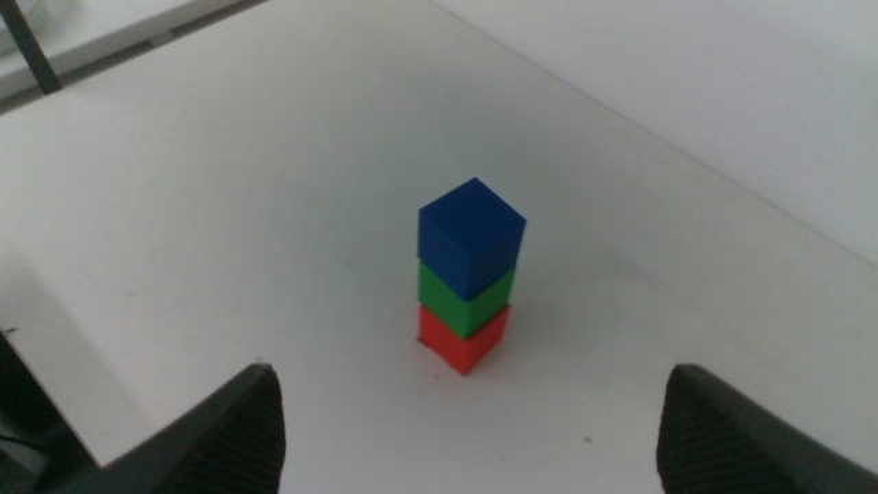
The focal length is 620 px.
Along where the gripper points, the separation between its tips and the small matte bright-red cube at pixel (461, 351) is 31.3 cm.
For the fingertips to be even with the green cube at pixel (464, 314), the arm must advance 28.7 cm.
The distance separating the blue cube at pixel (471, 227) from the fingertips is 27.4 cm.
